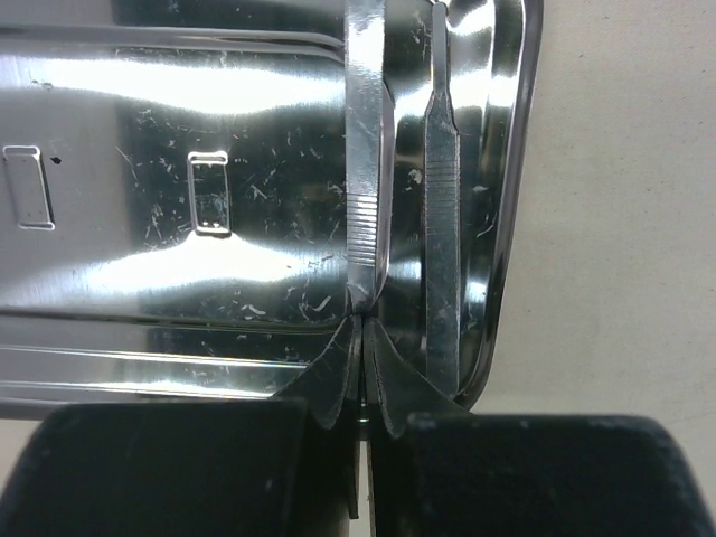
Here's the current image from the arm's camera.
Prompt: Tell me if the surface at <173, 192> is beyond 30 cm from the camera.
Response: No

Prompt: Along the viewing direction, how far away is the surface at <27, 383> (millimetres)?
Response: 164 mm

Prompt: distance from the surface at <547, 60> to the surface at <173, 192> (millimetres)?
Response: 120 mm

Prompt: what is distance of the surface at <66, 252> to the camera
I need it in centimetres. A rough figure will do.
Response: 15 cm

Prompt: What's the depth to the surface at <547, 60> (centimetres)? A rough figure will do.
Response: 13 cm

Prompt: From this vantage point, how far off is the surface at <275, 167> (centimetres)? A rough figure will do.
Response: 14 cm

